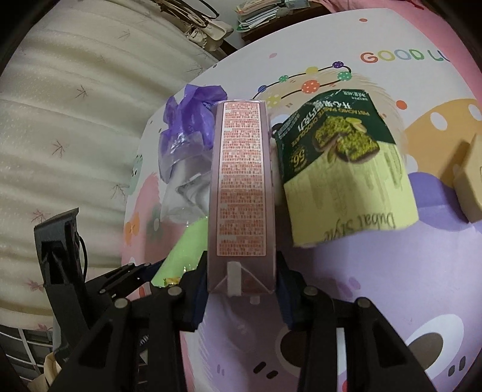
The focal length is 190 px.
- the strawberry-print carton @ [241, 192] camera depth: 4 in
